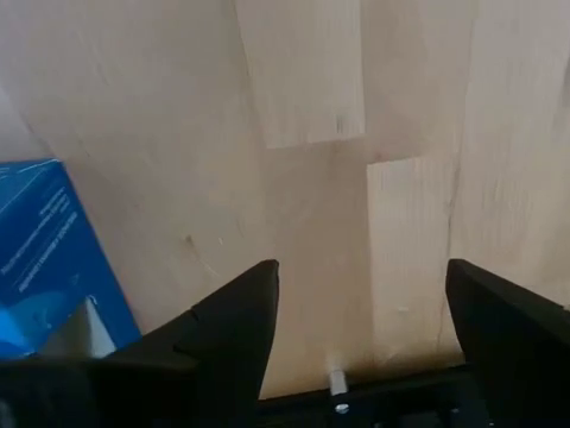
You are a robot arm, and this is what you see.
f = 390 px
Query: What's the distance from the claw tips to the blue box? Report lengths in cm. Roughly is fine. Answer in a sentence.
Result: The straight-line distance between the gripper tips and the blue box is 13 cm.
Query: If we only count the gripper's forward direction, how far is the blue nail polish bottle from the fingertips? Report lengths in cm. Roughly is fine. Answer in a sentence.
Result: This image doesn't seem to have a blue nail polish bottle in it.
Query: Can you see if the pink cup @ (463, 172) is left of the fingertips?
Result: I can't find the pink cup in this picture.
